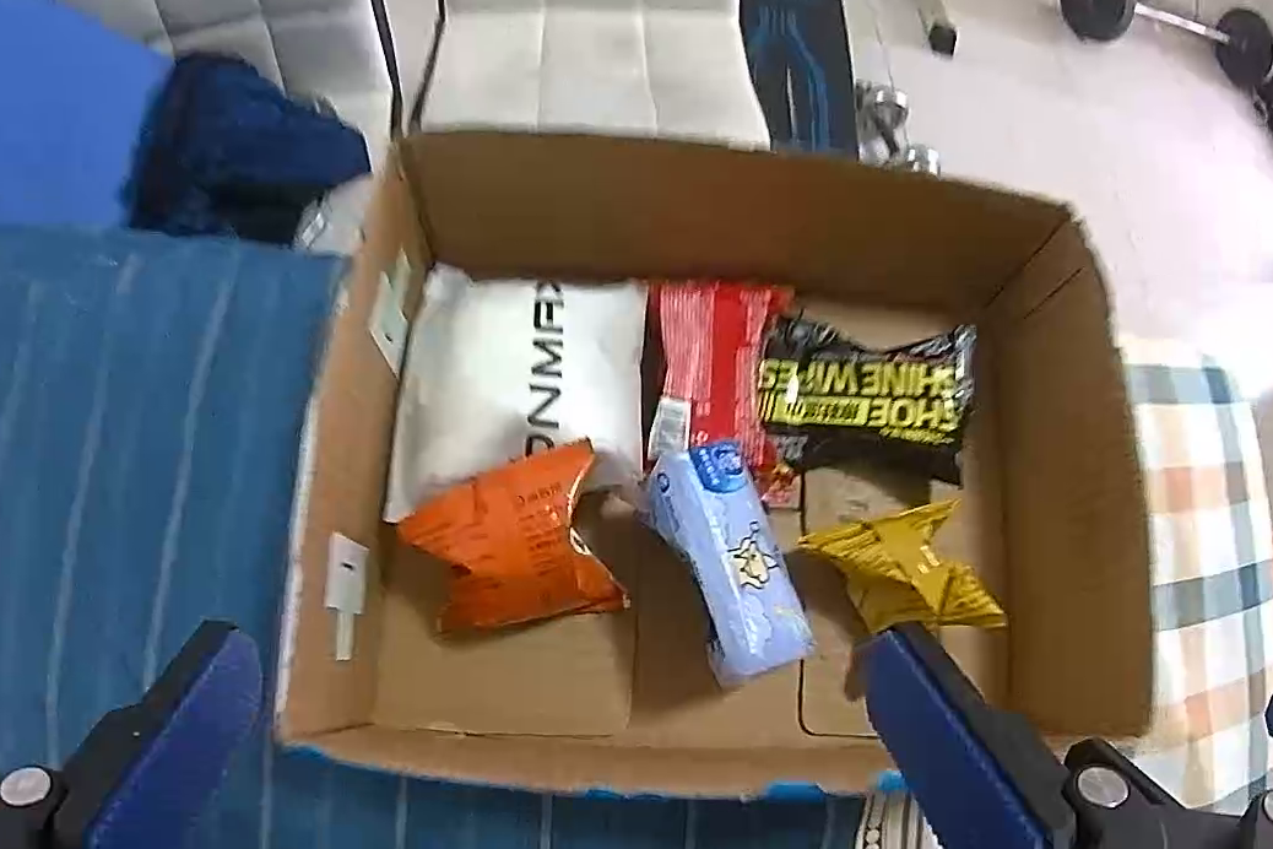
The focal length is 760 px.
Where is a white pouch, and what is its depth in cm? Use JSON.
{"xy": [508, 367], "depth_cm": 31.7}
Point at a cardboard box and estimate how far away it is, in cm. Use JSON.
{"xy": [597, 699], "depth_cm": 32.7}
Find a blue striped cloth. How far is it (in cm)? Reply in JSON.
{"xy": [4, 461], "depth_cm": 35.3}
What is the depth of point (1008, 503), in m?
0.354
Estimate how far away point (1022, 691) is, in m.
0.311
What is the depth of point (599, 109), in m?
0.850
